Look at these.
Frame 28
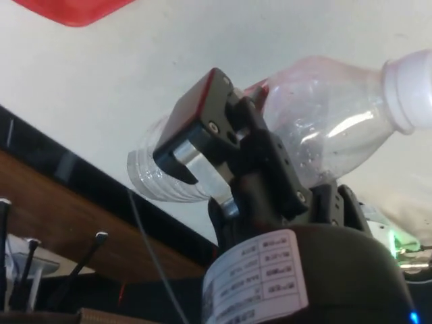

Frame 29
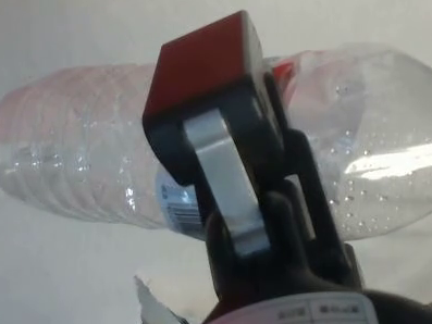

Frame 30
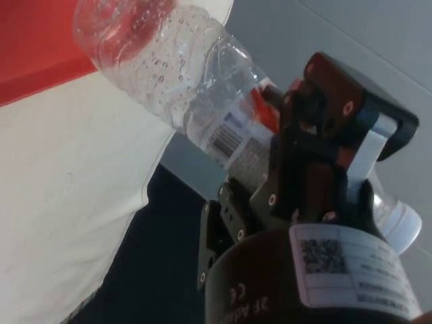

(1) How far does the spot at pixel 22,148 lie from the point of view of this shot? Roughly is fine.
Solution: about 40 cm
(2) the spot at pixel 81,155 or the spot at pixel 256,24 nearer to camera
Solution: the spot at pixel 81,155
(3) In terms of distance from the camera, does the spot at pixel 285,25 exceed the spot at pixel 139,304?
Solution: nope
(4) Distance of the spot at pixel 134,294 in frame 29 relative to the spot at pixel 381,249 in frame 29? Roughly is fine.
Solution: about 33 cm
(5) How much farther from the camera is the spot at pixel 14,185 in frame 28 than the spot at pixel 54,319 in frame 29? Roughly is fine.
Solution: 21 cm
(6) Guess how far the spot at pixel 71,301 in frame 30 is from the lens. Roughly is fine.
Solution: about 98 cm
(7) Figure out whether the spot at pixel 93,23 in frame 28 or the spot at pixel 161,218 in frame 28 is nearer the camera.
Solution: the spot at pixel 93,23 in frame 28
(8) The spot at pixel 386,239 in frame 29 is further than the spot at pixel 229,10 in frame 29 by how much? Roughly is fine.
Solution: about 34 cm
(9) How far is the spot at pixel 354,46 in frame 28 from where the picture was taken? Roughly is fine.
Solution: about 46 cm
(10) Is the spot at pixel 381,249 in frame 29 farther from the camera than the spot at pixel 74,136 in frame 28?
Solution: yep
